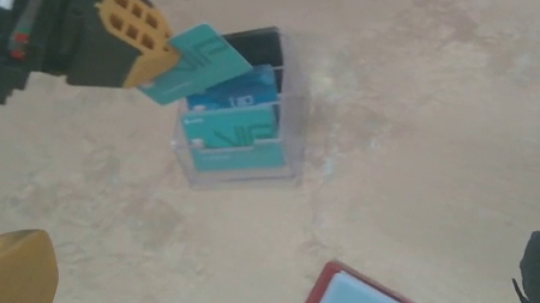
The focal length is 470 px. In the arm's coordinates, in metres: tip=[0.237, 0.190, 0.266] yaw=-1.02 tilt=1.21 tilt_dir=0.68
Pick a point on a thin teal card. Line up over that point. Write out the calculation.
Thin teal card: pixel (199, 53)
Where the gripper would land: below the image
Gap right in the image ≈ -0.105 m
Gap up in the image ≈ 0.191 m
Image right, in the arm's axes = (cos(yaw), sin(yaw)) = (cos(-1.02), sin(-1.02)) = (0.523, -0.852)
Image up, in the arm's axes = (-sin(yaw), cos(yaw)) = (0.852, 0.523)
Move = gap right × image right + gap up × image up = -0.105 × (0.523, -0.852) + 0.191 × (0.852, 0.523) = (0.108, 0.189) m
Goal = tip + move = (0.237, 0.190) + (0.108, 0.189) = (0.345, 0.379) m
Length of the move = √(0.108² + 0.189²) = 0.218 m
Already lined up (within 0.02 m)? 0.218 ≥ 0.02, so no
